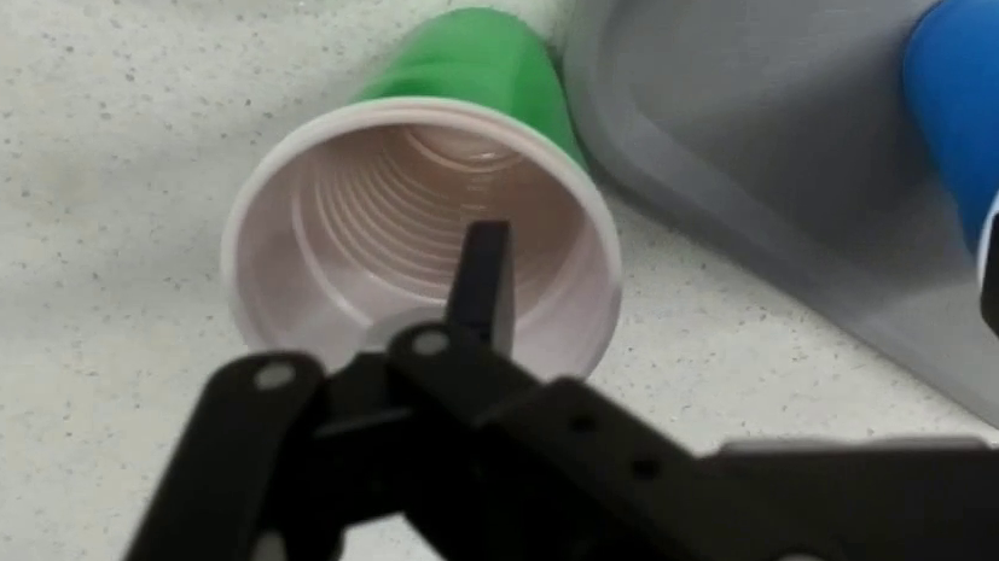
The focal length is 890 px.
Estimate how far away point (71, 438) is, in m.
0.404
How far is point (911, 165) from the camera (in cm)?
33.7
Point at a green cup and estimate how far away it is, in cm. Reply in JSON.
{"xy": [445, 153], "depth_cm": 29.6}
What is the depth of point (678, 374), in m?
0.386
